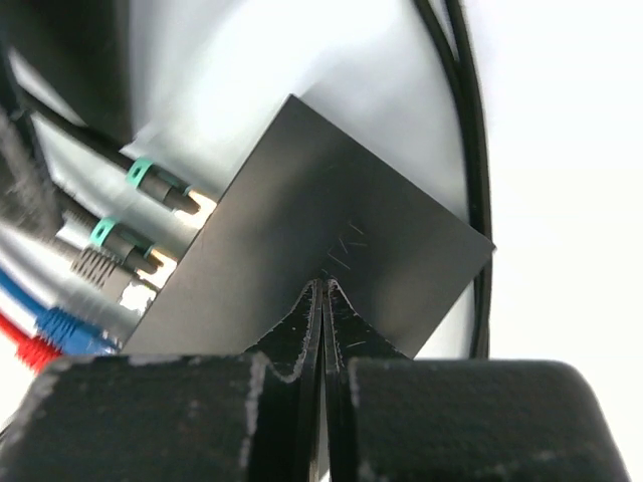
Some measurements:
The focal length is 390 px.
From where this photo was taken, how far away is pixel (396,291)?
About 17.8 centimetres
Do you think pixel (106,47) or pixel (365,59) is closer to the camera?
Pixel (106,47)
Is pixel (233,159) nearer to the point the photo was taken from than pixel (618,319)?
Yep
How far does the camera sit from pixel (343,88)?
About 19.1 centimetres
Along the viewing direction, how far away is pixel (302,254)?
About 17.0 centimetres
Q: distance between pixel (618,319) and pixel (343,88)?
About 21.6 centimetres
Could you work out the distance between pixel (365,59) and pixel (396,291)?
About 11.3 centimetres
